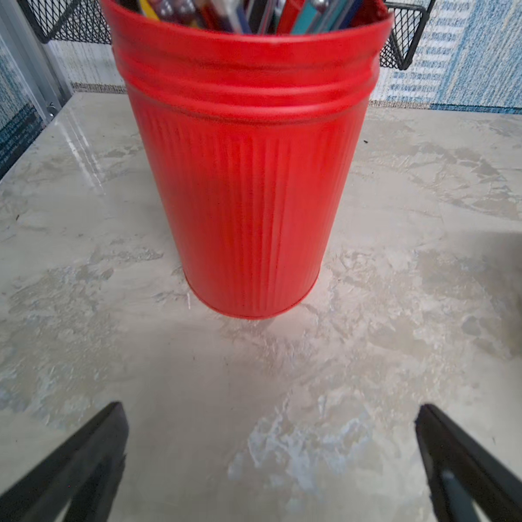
How far past the fingertips, in the pointing direction, is the red pencil cup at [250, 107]? (in cm) -> 4.0 cm
What side-to-side motion aligns the claw with the red pencil cup? (in cm) -> 0.8 cm to the left
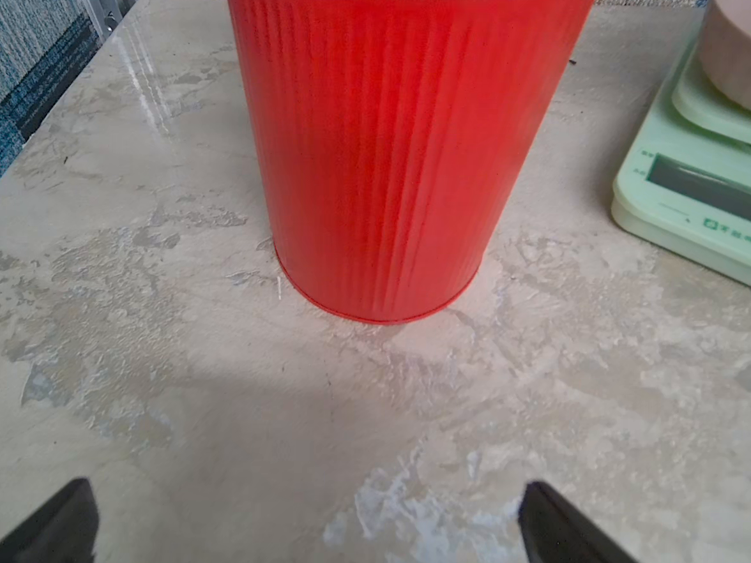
How far past the fingertips, in the pointing direction, is the red pencil cup? (in cm) -> 4.1 cm
What side-to-side motion aligns the claw with the red pencil cup? (in cm) -> 2.0 cm to the right
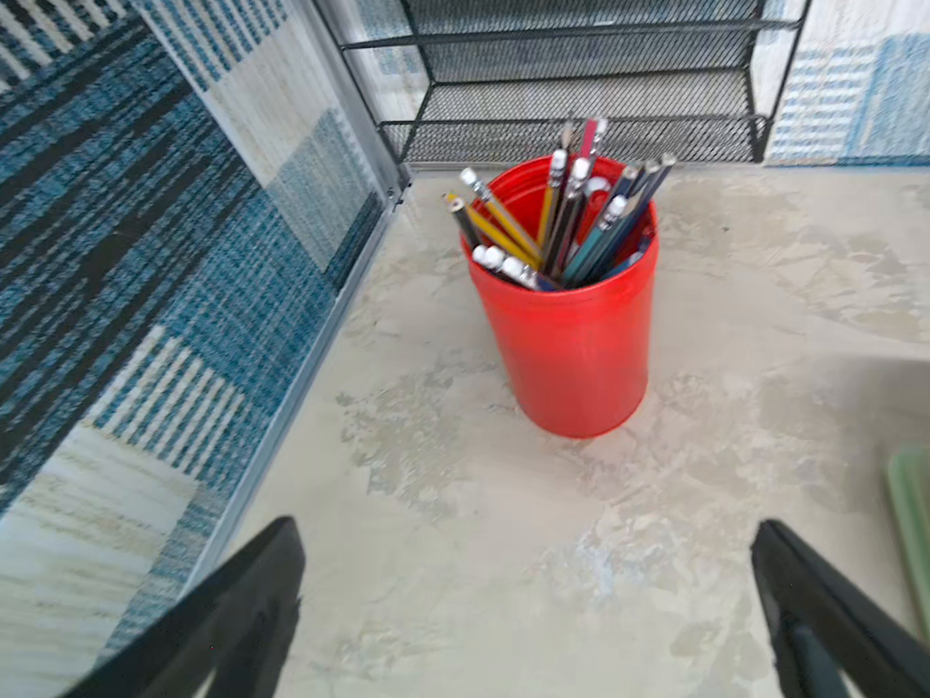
How far past the fingertips, in the pointing direction, is the red pencil cup? (in cm) -> 13.5 cm
What side-to-side motion aligns the claw with the red pencil cup? (in cm) -> 1.9 cm to the right
